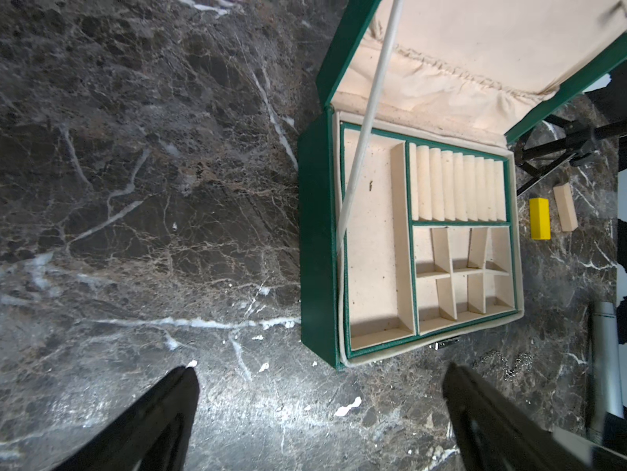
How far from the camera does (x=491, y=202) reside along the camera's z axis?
0.872ft

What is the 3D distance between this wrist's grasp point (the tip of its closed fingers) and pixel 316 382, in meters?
0.156

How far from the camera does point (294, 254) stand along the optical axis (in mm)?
231

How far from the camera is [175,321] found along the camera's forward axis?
0.623 ft

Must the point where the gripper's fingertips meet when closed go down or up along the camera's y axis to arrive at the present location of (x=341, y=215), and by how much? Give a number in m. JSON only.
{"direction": "up", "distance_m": 0.061}

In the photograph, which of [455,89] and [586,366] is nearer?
[455,89]

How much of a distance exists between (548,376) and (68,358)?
22.86 inches

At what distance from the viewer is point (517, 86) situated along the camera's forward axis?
8.95 inches

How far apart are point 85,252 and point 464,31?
0.286 m

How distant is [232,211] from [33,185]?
11.5cm

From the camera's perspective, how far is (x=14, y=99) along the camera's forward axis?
15.8cm

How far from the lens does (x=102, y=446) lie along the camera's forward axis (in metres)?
0.065

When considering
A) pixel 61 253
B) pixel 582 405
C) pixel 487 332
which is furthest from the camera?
pixel 582 405

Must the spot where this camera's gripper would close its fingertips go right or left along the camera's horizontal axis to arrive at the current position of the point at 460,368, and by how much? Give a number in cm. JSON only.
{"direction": "right", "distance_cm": 4.6}

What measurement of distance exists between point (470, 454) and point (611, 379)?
0.592 meters

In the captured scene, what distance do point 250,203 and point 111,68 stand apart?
0.123 meters

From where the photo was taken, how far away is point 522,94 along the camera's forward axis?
0.232 meters

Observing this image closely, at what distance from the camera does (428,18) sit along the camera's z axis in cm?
16.3

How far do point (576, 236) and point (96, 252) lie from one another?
0.688 metres

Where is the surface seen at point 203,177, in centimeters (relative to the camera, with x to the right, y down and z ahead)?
(-8.3, -4.1, 20.1)

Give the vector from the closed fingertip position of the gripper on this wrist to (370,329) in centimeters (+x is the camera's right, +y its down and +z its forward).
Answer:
(4.3, 2.2, 11.4)

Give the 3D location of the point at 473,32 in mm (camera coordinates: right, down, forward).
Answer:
(112, -132, 176)

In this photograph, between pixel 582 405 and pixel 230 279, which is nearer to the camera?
pixel 230 279

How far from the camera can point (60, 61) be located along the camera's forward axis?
0.549ft

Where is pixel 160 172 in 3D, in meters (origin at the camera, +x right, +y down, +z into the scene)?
(-0.108, -0.042, 0.189)

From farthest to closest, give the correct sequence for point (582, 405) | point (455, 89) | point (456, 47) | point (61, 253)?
point (582, 405) > point (455, 89) > point (456, 47) > point (61, 253)

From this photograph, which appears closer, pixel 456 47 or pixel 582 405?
pixel 456 47
